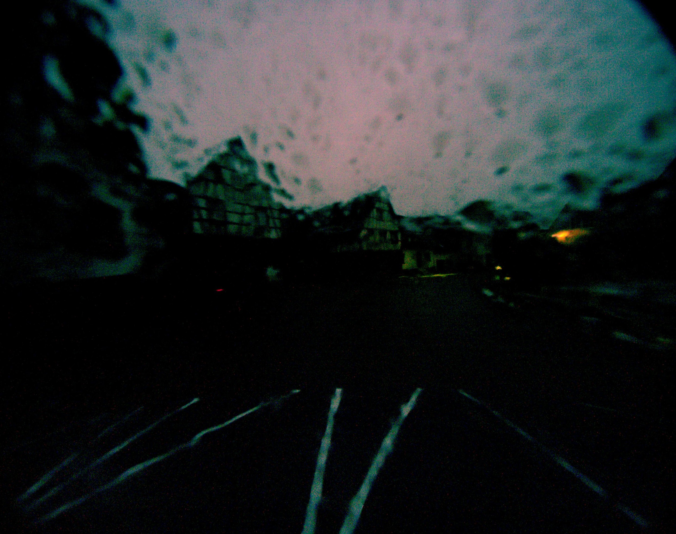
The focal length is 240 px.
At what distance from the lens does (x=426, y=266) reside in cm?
3538

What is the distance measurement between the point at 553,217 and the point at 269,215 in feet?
80.1

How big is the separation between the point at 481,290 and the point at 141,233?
18179 mm

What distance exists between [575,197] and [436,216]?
97.5ft

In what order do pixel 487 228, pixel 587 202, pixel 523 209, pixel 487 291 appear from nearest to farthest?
pixel 487 291 < pixel 587 202 < pixel 487 228 < pixel 523 209

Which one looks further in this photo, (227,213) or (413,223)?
(413,223)

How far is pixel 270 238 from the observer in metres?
19.0

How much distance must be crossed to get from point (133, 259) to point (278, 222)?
441 inches

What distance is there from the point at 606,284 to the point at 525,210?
44419 mm

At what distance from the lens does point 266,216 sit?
18.7 meters

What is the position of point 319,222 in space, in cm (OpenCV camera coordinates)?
(-244, -580, 2898)

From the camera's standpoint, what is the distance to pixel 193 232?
49.6 feet

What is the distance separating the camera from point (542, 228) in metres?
40.6

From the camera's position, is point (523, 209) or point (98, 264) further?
point (523, 209)

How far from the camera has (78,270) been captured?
19.5 feet

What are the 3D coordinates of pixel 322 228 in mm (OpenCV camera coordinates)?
(-1941, -4656, 27029)

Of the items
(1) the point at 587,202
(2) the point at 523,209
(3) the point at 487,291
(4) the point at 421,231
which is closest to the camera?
(3) the point at 487,291

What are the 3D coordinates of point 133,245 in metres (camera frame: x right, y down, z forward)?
(-8.04, -0.93, 9.30)

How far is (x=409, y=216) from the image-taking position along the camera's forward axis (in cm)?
3894

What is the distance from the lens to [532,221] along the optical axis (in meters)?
40.7

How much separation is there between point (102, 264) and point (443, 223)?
50468mm

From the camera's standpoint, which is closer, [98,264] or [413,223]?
[98,264]

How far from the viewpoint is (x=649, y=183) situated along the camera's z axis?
22269mm
